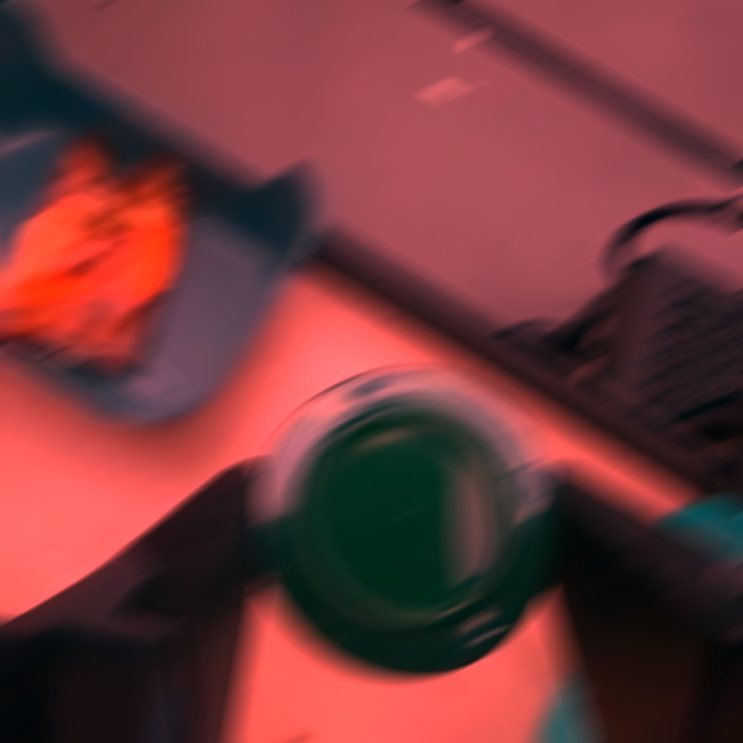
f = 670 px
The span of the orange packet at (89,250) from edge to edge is 7.8 cm.
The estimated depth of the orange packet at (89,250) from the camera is 34.3 cm.
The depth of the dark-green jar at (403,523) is 9.3 cm.
